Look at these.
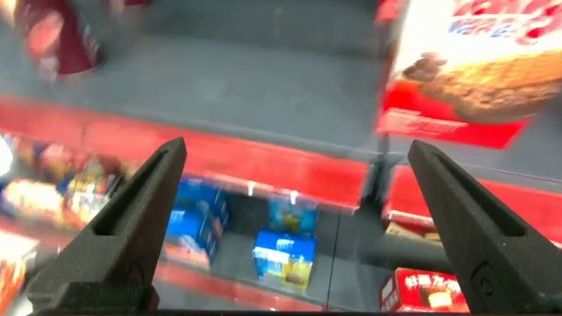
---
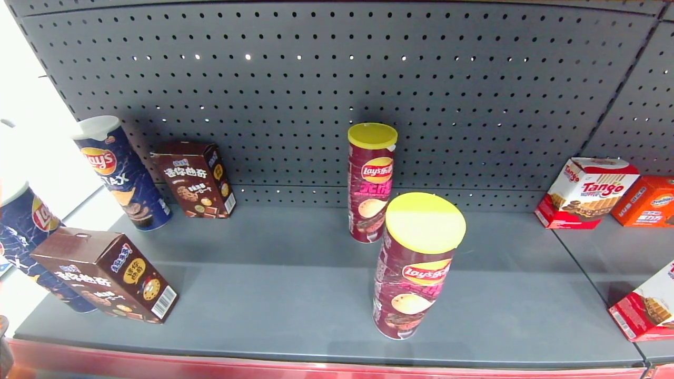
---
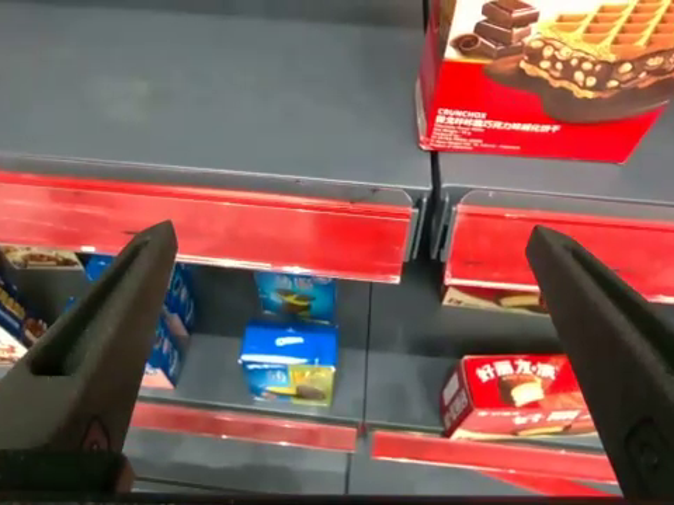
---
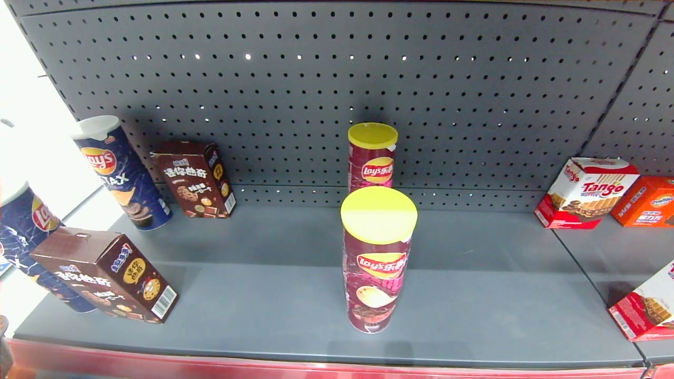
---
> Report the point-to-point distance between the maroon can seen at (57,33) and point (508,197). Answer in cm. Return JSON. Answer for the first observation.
{"answer_cm": 41.5}
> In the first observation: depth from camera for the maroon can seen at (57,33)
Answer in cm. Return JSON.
{"answer_cm": 27.7}
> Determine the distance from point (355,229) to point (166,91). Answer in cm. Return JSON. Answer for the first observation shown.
{"answer_cm": 48.1}
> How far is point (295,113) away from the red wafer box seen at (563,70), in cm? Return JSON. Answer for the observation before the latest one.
{"answer_cm": 12.8}
